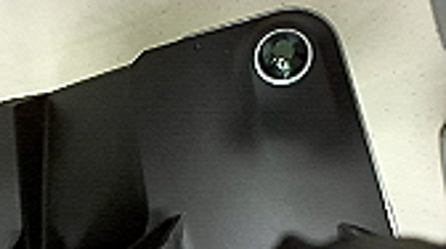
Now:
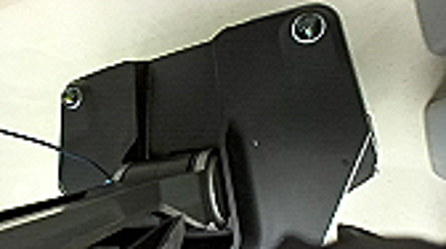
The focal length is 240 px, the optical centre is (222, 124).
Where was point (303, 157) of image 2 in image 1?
out of view
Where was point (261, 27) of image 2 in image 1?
[202, 51]
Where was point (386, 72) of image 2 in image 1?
[389, 88]
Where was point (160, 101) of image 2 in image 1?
[62, 162]
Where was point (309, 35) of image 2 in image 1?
[286, 71]
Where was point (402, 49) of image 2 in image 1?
[410, 54]
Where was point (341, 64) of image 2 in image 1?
[342, 123]
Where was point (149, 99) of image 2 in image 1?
[46, 157]
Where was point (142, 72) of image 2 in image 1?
[29, 116]
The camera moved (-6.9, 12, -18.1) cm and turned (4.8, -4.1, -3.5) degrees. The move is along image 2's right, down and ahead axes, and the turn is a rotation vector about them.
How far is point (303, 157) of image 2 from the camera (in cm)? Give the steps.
In image 1: out of view, so can't triangulate
Depth ≈ 38.3 cm
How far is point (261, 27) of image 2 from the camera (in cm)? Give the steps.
In image 1: (202, 51)
Lens distortion: small
With the camera's turn undone = (202, 51) rotated by (-4.8, 4.1, 3.5) degrees = (223, 72)
Parallax in y = 72 − 27 = 45 px
Pixels from centre = 72 − 124 = -52 px
Depth = (focal length × move down − pixels from centre × move ahead) ÷ parallax = (240 × 12 − (-52) × (-18.1)) ÷ 45 = (2880 − 941.2) ÷ 45 = 1938.8 ÷ 45 = 43.1 cm
